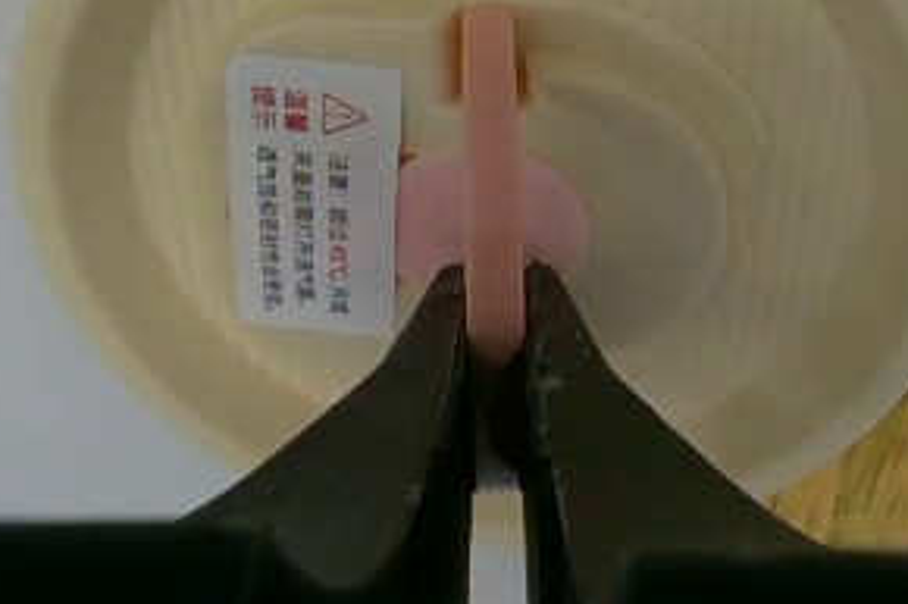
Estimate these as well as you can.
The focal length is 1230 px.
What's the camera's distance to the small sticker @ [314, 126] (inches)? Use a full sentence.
The camera is separated from the small sticker @ [314, 126] by 5.5 in.
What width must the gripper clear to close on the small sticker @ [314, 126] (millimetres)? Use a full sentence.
To grasp the small sticker @ [314, 126], the gripper must open about 20 mm.
